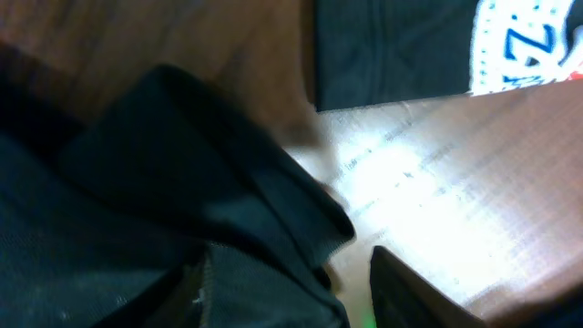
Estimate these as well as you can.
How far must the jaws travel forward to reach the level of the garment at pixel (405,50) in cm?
2 centimeters
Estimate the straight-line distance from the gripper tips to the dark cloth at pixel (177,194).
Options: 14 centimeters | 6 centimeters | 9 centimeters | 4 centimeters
4 centimeters
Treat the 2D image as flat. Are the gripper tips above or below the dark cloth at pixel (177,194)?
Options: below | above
below
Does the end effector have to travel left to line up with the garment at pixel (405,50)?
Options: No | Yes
No
